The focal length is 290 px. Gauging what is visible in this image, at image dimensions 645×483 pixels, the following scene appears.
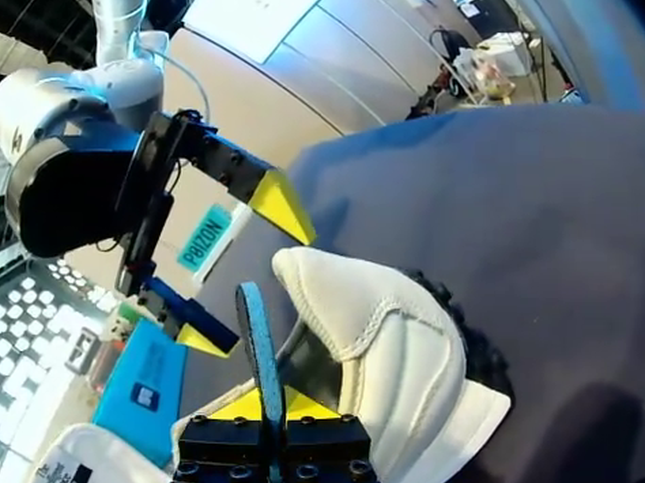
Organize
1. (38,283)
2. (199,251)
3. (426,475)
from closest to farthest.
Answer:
(426,475)
(199,251)
(38,283)

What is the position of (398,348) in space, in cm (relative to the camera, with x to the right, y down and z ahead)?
(2.9, 3.8, 9.8)

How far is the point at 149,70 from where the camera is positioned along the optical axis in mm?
238

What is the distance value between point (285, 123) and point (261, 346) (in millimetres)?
2065

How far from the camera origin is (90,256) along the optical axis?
6.396 ft

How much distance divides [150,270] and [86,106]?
14.3cm

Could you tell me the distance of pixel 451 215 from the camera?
22.8 centimetres

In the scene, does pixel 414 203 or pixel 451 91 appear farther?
pixel 451 91

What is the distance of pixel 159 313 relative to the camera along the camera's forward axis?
0.538ft

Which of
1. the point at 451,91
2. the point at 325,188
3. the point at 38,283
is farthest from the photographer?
the point at 38,283

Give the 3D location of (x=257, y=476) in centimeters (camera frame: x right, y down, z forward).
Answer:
(-1.5, 6.2, 5.6)

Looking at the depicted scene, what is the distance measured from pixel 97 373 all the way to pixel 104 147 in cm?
372.2

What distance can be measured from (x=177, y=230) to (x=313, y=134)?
1.265 m

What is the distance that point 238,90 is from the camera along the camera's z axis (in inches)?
69.97

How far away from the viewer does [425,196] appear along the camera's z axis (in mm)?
273

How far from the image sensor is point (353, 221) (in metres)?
0.361

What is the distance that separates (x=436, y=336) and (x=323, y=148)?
0.679m

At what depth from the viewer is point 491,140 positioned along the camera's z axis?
0.768 ft

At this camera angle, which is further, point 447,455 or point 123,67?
point 123,67

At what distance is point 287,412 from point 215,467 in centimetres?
3.3

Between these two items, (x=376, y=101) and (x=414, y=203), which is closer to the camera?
(x=414, y=203)

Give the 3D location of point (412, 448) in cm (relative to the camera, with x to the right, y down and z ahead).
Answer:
(4.1, 8.1, 9.1)

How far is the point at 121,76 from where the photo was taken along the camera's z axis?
21.5 cm
